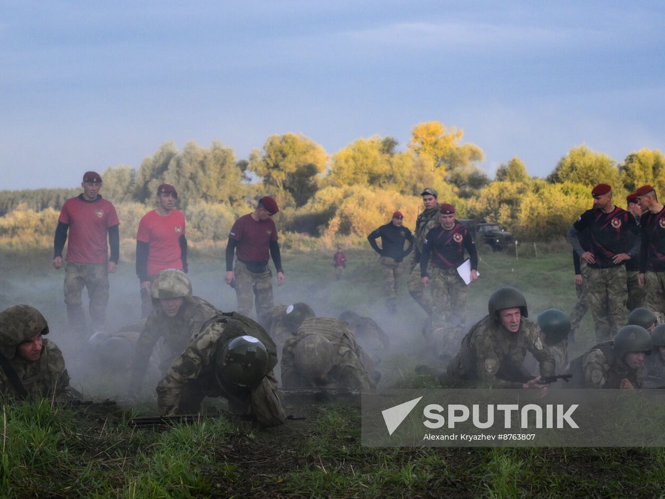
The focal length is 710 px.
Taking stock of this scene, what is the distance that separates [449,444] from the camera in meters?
5.93

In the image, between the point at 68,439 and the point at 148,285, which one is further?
the point at 148,285

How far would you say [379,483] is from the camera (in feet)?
17.0

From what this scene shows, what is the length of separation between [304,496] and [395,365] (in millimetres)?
5045

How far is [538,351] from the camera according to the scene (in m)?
7.50

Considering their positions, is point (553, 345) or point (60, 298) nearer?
point (553, 345)

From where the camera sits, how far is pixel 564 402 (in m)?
6.94

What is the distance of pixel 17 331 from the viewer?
6270 millimetres

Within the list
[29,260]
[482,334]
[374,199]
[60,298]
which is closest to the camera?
[482,334]

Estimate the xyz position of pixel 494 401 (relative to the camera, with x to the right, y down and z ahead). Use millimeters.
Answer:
(1588, 1486, 6913)

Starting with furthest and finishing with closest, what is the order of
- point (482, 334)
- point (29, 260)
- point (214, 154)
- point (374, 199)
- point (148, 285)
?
point (214, 154) > point (374, 199) > point (29, 260) > point (148, 285) > point (482, 334)

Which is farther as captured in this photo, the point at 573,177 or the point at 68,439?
the point at 573,177

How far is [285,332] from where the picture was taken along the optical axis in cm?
1003

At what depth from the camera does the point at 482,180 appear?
78824mm

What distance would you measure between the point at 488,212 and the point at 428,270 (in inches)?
1541

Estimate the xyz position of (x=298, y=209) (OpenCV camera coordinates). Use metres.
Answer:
(-2.60, -3.03, 54.10)

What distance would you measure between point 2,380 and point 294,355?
9.97 feet

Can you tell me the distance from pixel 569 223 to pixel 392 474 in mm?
35721

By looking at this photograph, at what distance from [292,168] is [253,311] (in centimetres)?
5032

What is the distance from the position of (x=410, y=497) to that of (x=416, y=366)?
14.5 feet

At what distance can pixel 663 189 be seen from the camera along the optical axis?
1908 inches

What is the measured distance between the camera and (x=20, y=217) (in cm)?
3664

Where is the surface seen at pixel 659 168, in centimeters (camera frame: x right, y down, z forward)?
(2261, -558, 4881)
